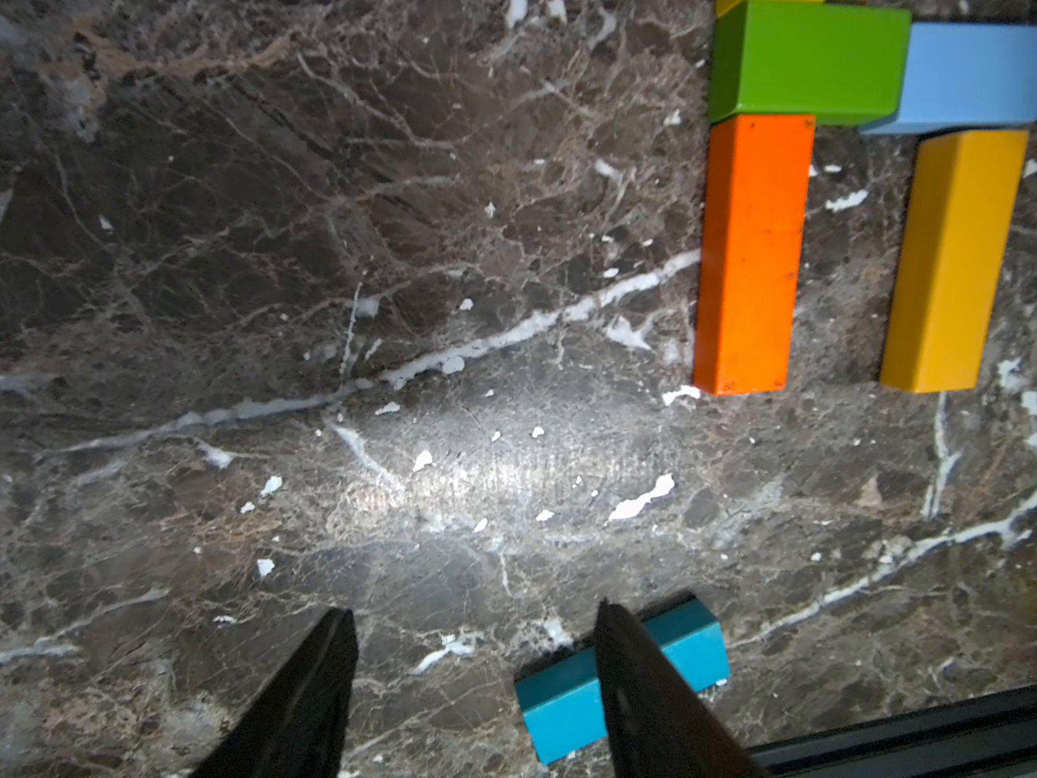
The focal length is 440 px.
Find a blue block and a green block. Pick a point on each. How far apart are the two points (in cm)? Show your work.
Blue block: pixel (559, 695), depth ≈ 17.9 cm
Green block: pixel (801, 58), depth ≈ 13.9 cm
Gap across the image ≈ 22.9 cm
Depth gap = 17.9 - 13.9 = 4.0 cm
Distance = √(gap across the image² + depth gap²) = √(22.9² + 4.0²) = 23.2 cm
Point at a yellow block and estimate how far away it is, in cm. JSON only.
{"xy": [969, 166], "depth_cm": 15.6}
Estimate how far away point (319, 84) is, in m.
0.134
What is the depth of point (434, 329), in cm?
15.5
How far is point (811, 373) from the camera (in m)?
0.181
